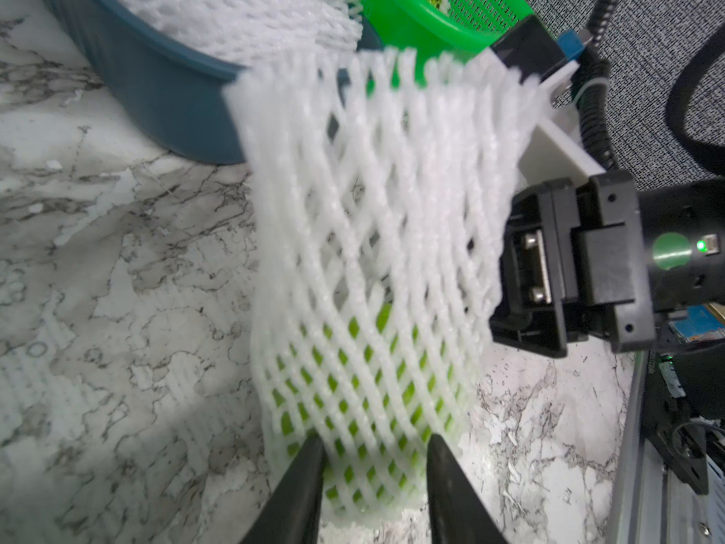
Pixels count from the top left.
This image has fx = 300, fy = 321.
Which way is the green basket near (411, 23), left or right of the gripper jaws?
right
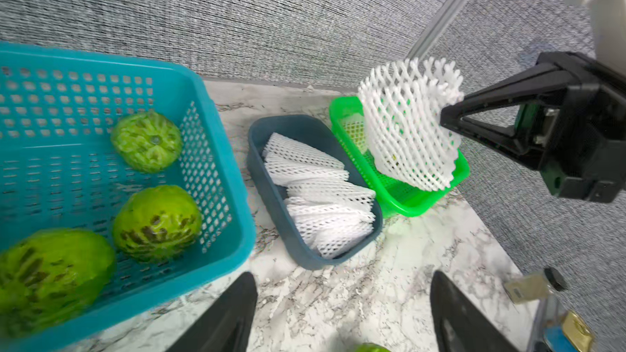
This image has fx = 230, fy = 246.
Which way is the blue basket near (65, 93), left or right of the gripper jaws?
left
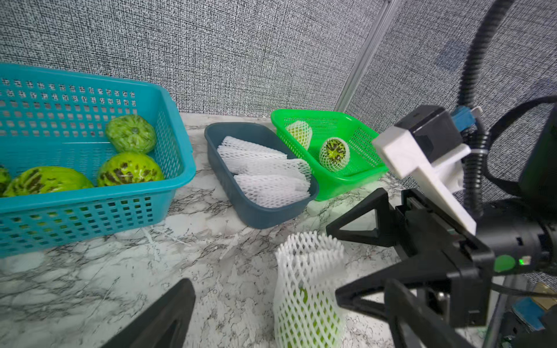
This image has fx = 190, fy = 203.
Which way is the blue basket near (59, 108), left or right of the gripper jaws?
left
